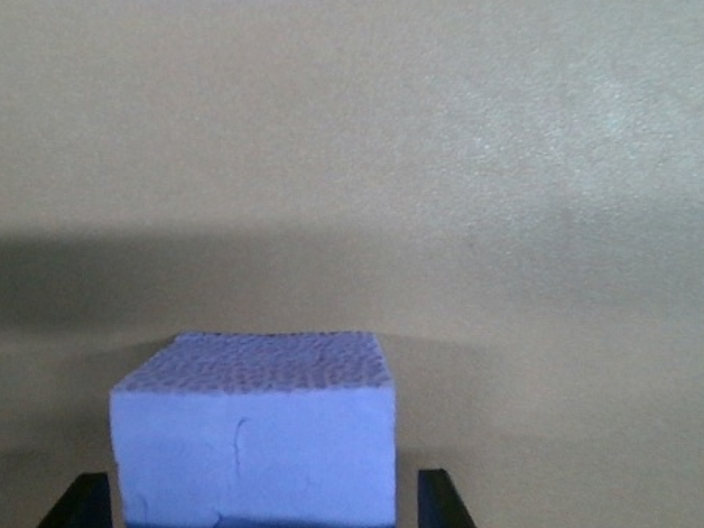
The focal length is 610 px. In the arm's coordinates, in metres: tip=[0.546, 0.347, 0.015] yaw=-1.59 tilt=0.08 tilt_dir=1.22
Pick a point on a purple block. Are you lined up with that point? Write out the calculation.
Purple block: pixel (254, 475)
Where the gripper would land: (264, 485)
Gap right in the image ≈ 0.004 m
Gap up in the image ≈ 0.021 m
Image right, in the arm's axes = (cos(yaw), sin(yaw)) = (cos(-1.59), sin(-1.59)) = (-0.019, -1.000)
Image up, in the arm's axes = (-sin(yaw), cos(yaw)) = (1.000, -0.019)
Move = gap right × image right + gap up × image up = 0.004 × (-0.019, -1.000) + 0.021 × (1.000, -0.019) = (0.021, -0.004) m
Target = tip + move = (0.546, 0.347) + (0.021, -0.004) = (0.567, 0.343) m
Distance to move = √(0.021² + (-0.004)²) = 0.021 m
Lined up (within 0.02 m)? 0.021 ≥ 0.02, so no
